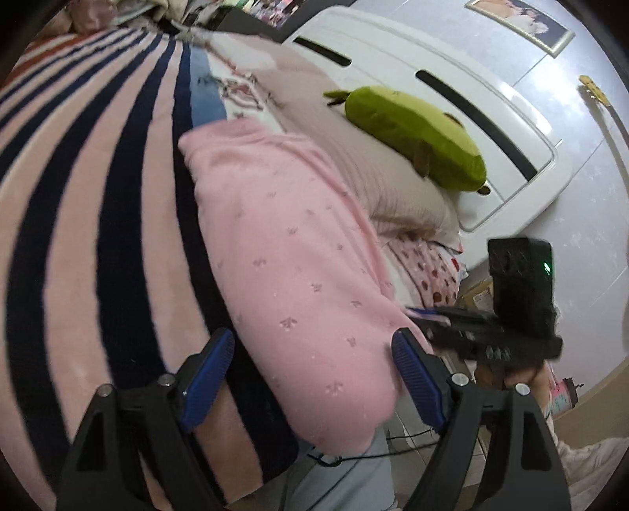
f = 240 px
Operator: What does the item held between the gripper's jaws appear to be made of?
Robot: It appears to be made of soft fabric.
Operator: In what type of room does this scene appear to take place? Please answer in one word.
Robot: Bedroom
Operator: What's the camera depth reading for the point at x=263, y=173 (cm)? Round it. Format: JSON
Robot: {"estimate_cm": 16}
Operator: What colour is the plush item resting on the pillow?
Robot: The plush item is green.
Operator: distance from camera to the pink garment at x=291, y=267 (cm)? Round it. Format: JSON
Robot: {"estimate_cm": 12}
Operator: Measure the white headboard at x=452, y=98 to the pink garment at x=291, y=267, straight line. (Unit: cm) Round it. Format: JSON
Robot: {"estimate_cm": 82}
